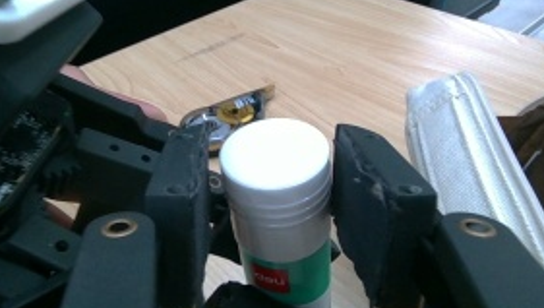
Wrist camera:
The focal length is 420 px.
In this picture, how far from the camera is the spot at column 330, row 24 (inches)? I'd say 19.4 in.
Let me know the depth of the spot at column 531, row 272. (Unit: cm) Maybe 7.3 cm.
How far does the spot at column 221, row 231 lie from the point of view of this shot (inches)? Its depth is about 5.3 in.
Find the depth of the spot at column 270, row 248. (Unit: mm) Depth: 113 mm.
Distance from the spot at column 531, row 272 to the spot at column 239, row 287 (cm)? I get 6.8 cm.
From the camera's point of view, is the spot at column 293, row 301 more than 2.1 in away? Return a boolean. true
